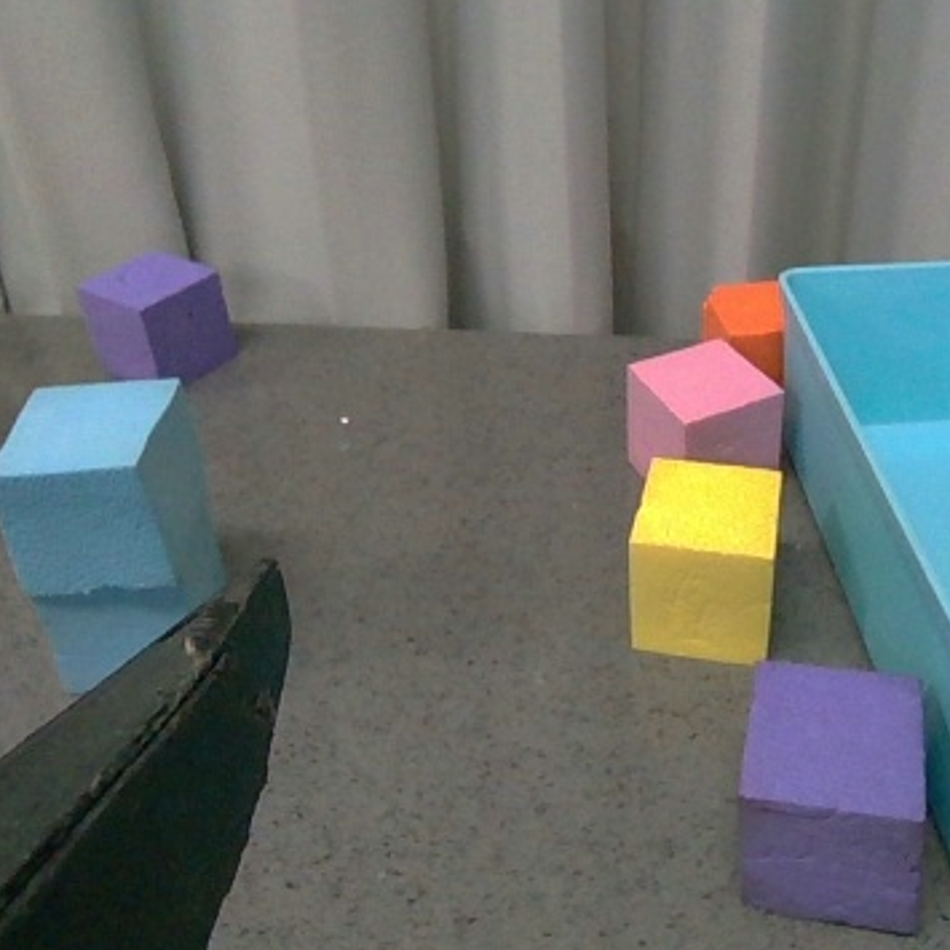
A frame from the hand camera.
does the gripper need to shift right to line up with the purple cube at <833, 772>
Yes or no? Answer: Yes.
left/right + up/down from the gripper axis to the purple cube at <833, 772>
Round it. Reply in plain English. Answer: The alignment correction needed for the purple cube at <833, 772> in the gripper's frame is 0.06 m to the right and 0.22 m down.
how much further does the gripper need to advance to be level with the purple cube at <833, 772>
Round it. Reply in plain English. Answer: To be level with the purple cube at <833, 772>, the gripper must still advance 0.15 m.
